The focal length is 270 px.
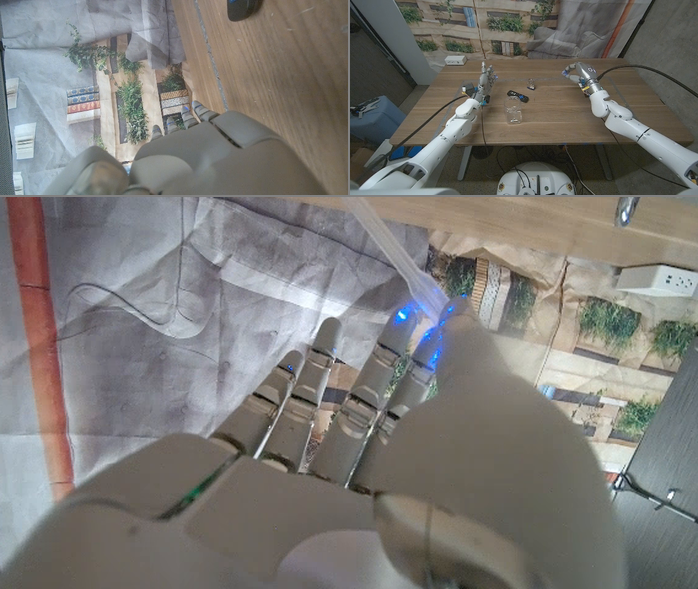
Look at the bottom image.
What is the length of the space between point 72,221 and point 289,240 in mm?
321

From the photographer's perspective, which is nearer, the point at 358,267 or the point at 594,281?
the point at 358,267

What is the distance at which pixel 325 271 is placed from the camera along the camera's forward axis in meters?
0.520

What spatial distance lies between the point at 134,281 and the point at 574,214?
68.2 cm

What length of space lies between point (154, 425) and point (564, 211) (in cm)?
74.0

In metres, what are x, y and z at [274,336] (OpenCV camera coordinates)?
(-0.142, -0.098, 0.522)

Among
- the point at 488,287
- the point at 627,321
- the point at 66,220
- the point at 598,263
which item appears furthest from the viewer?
the point at 627,321

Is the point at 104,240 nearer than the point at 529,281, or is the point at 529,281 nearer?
the point at 104,240

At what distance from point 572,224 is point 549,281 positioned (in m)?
0.203

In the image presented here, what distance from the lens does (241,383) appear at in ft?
1.728

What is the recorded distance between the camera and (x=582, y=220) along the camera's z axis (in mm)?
435

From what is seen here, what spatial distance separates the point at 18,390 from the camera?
43.5 centimetres

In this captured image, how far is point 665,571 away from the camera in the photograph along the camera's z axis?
4.958ft

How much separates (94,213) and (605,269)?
1.020 m

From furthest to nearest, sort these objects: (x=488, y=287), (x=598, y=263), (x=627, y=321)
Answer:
(x=627, y=321), (x=598, y=263), (x=488, y=287)

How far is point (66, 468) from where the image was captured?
0.475 metres

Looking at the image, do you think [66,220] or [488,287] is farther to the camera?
[488,287]

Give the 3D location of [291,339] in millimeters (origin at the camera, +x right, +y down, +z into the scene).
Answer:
(-113, -97, 539)

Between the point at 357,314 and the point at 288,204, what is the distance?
20.8 centimetres

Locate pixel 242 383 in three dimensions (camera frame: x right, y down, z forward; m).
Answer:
(-0.208, -0.017, 0.528)

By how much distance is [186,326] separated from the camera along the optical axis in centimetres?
47.3

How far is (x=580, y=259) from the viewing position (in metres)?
0.638

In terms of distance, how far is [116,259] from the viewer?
43.4 centimetres
